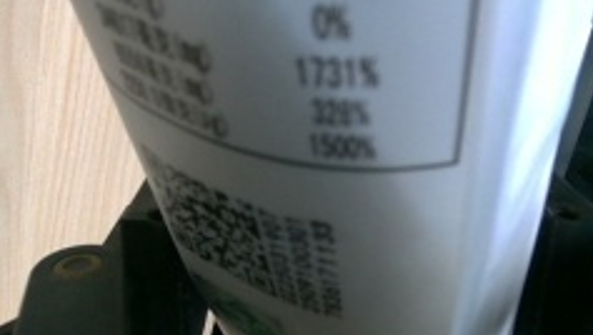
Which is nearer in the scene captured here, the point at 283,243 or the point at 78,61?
the point at 283,243

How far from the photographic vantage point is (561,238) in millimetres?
76

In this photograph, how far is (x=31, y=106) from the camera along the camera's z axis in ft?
0.731

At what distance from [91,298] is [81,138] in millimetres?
215

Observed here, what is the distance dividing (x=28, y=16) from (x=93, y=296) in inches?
7.02

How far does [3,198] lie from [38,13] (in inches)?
3.05

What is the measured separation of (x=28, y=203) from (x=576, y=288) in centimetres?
22.6

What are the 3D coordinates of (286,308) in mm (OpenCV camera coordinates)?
(-1, 18, 71)

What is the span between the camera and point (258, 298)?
0.072m

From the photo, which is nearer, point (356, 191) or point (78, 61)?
point (356, 191)

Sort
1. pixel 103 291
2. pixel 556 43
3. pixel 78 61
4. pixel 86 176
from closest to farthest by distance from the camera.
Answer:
pixel 556 43 → pixel 103 291 → pixel 78 61 → pixel 86 176

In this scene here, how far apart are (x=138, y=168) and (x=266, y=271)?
276 millimetres

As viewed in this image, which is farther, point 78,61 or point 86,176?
point 86,176

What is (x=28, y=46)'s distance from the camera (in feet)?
0.695

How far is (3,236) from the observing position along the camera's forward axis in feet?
0.753

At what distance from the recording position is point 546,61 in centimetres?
4.7

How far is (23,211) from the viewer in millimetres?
238

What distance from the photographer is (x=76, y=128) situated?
257 millimetres

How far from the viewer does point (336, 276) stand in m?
0.063

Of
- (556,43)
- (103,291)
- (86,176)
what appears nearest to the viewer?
(556,43)

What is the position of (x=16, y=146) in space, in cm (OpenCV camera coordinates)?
(-11.5, -0.9, 22.1)

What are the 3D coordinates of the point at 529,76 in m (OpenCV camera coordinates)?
(0.020, -0.008, 0.047)
